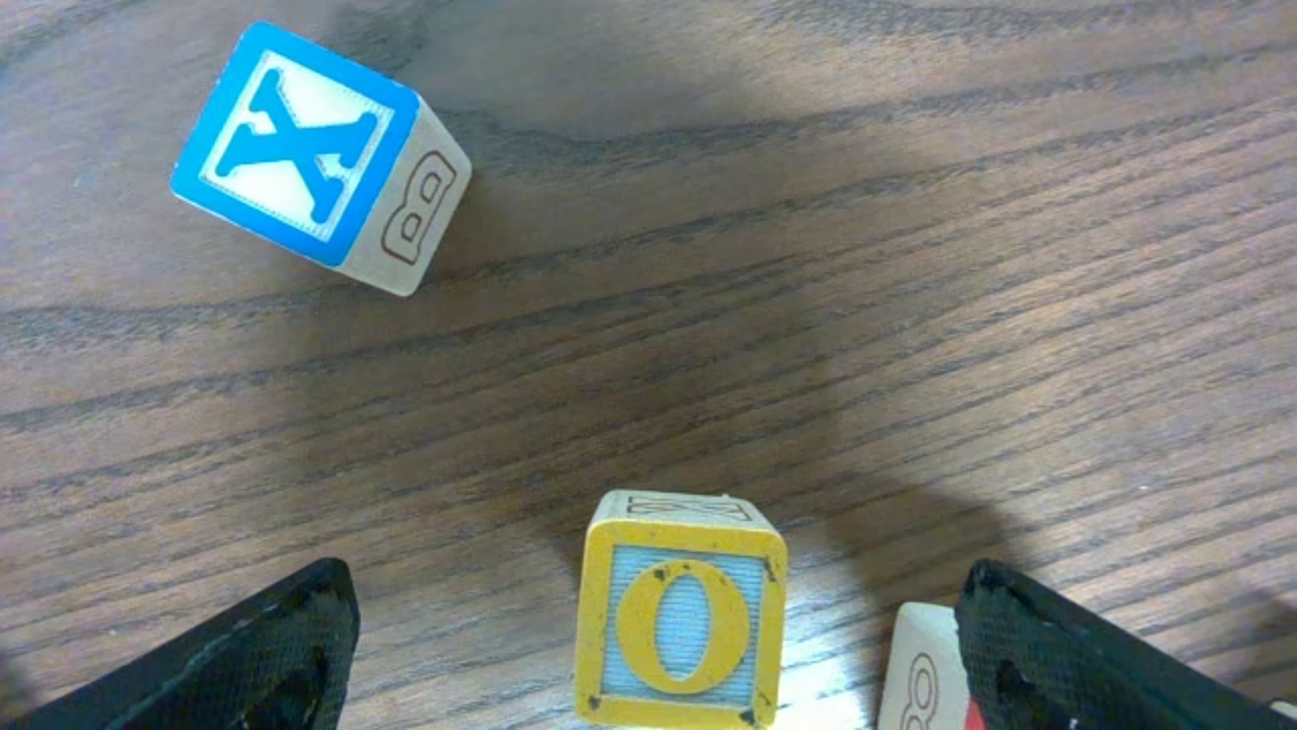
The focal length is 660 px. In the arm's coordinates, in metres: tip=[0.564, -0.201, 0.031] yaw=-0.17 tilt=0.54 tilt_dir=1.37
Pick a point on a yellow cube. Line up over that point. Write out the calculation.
Yellow cube: at (685, 554)
Spot straight below the gripper: (646, 592)
Offset right in the picture ≈ 0.006 m
Offset up in the picture ≈ 0.005 m
Picture right, in the arm's axes = (cos(yaw), sin(yaw)) = (cos(-0.17), sin(-0.17)) = (0.986, -0.169)
Picture up, in the arm's axes = (-sin(yaw), cos(yaw)) = (0.169, 0.986)
Move = offset right × picture right + offset up × picture up = 0.006 × (0.986, -0.169) + 0.005 × (0.169, 0.986) = (0.007, 0.004) m
New position = tip + move = (0.564, -0.201) + (0.007, 0.004) = (0.571, -0.197) m
Length of the move = √(0.007² + 0.004²) = 0.008 m
Lined up to begin with (within 0.02 m)? 0.008 < 0.02, so yes
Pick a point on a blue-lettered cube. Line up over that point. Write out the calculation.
Blue-lettered cube: at (321, 155)
Spot straight below the gripper: (646, 592)
Offset right in the picture ≈ -0.051 m
Offset up in the picture ≈ 0.066 m
Picture right, in the arm's axes = (cos(yaw), sin(yaw)) = (cos(-0.17), sin(-0.17)) = (0.986, -0.169)
Picture up, in the arm's axes = (-sin(yaw), cos(yaw)) = (0.169, 0.986)
Move = offset right × picture right + offset up × picture up = -0.051 × (0.986, -0.169) + 0.066 × (0.169, 0.986) = (-0.039, 0.074) m
New position = tip + move = (0.564, -0.201) + (-0.039, 0.074) = (0.525, -0.127) m
Length of the move = √((-0.039)² + 0.074²) = 0.084 m
Lined up to begin with (within 0.02 m)? 0.084 ≥ 0.02, so no
